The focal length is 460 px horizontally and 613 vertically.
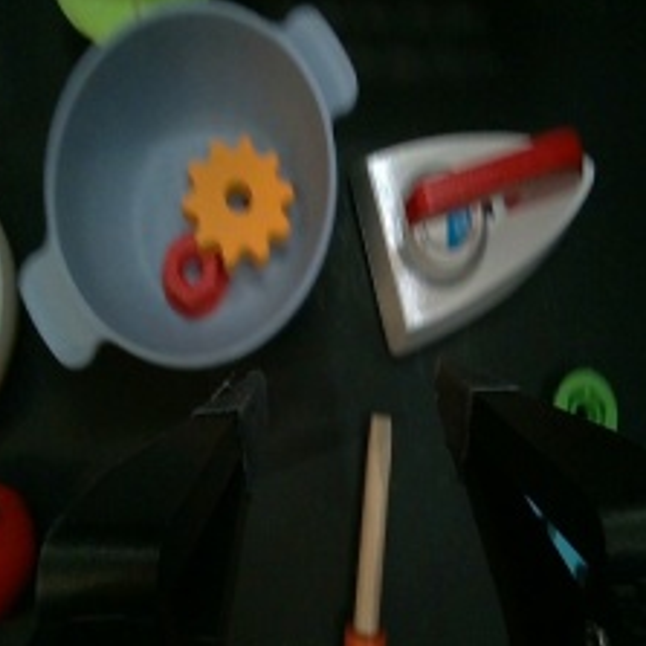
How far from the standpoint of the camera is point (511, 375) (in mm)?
256

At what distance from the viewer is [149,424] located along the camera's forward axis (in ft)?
0.784

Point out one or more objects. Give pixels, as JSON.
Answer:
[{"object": "desk", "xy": [305, 528]}, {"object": "grey pot", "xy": [183, 178]}, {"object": "iron", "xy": [473, 224]}, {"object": "orange gear", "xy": [238, 201]}, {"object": "screwdriver", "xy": [369, 557]}]

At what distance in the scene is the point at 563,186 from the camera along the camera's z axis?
0.249m

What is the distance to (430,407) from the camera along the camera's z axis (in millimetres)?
251

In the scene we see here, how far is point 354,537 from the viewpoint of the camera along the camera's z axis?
239mm

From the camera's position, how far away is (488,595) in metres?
0.239

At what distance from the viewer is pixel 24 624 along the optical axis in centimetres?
22.2
